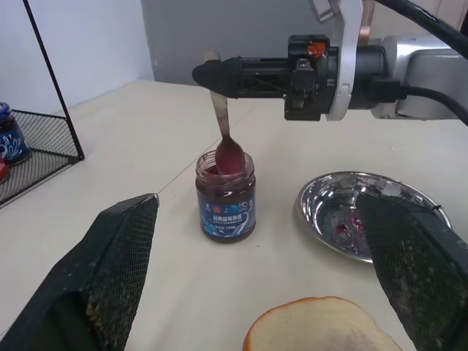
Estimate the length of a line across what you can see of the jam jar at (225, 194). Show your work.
Physical span ≈ 5.1 cm
Endpoints: (197, 194), (254, 194)
Span in pixels = 254 - 197 = 57 px
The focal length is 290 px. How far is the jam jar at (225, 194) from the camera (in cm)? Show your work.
Distance = focal length · physical span / span in pixels = 290 · 5.1 / 57 = 25.9 cm
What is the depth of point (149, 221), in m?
0.093
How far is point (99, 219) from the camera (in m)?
0.074
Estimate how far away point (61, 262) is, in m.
0.062
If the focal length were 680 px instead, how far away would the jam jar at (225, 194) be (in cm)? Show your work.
Distance = focal length · physical span / span in pixels = 680 · 5.1 / 57 = 60.8 cm
